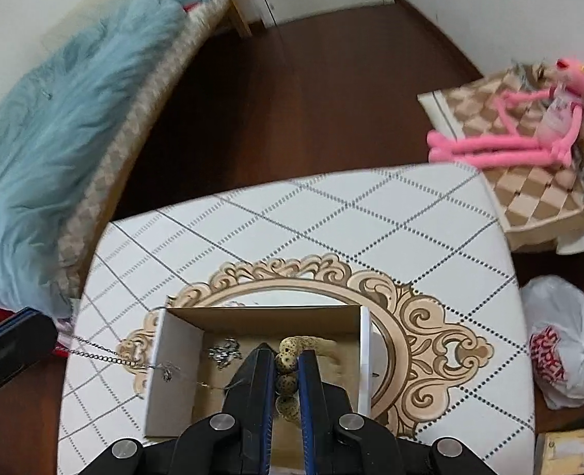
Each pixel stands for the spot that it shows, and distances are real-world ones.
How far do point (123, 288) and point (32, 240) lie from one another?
9.23 inches

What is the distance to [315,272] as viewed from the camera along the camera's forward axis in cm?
31.8

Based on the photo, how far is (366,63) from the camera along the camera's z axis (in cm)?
130.6

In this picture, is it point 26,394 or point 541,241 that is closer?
point 541,241

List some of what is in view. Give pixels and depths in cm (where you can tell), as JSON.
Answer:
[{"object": "table", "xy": [417, 215], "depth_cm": 31.6}, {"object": "thin chain", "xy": [100, 357]}, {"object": "wooden bead bracelet", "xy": [287, 366]}]

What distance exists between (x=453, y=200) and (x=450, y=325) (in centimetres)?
13.7

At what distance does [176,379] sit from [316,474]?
24.2 centimetres

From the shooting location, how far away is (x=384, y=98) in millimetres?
1131

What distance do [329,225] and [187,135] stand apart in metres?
1.253

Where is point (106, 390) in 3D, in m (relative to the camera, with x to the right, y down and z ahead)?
(-0.235, 0.184, 0.315)

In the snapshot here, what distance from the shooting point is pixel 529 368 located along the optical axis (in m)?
0.204

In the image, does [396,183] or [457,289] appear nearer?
[457,289]

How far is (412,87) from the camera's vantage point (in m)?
1.128

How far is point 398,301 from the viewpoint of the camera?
0.276 m

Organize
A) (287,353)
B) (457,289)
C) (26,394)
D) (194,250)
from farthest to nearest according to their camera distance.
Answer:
(26,394) > (194,250) > (457,289) > (287,353)

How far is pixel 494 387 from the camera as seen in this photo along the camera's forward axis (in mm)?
207

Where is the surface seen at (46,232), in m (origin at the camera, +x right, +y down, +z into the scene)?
(-0.445, -0.025, 0.455)

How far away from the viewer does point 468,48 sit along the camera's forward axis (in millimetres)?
991
